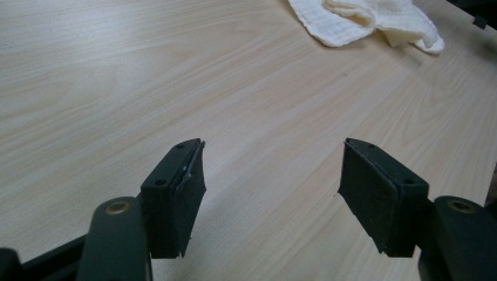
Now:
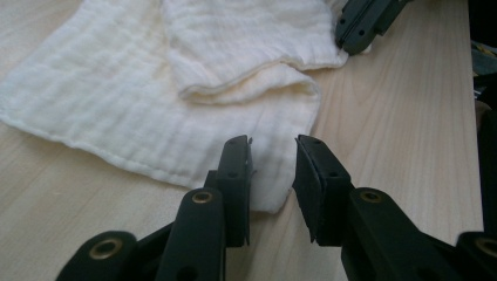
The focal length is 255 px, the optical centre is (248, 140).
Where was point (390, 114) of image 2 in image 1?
[439, 135]
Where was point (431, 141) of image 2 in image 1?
[462, 159]
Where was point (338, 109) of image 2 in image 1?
[407, 120]
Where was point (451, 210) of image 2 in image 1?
[465, 194]
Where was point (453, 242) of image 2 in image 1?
hidden
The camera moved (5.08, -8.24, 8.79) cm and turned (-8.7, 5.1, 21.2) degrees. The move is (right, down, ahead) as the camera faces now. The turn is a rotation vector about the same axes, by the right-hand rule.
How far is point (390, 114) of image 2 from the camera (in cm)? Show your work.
Match in image 1: (439, 135)
Lens distortion: small
Corrected for the turn = (439, 135) rotated by (8.7, -5.1, -21.2) degrees = (391, 35)
Shift in y = 35 − 114 = -79 px
Pixels from centre = 35 − 140 = -105 px
Depth = (focal length × move down − pixels from centre × move ahead) / shift = (255 × (-8.24) − (-105) × 8.79) / (-79) = (-2101.2 − (-922.95)) / (-79) = -1178.25 / (-79) = 14.9 cm
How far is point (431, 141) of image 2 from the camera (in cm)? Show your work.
Match in image 1: (462, 159)
Lens distortion: small
Corrected for the turn = (462, 159) rotated by (8.7, -5.1, -21.2) degrees = (416, 50)
Shift in y = 50 − 141 = -91 px
Pixels from centre = 50 − 140 = -90 px
Depth = (focal length × move down − pixels from centre × move ahead) / shift = (255 × (-8.24) − (-90) × 8.79) / (-91) = (-2101.2 − (-791.1)) / (-91) = -1310.1 / (-91) = 14.4 cm
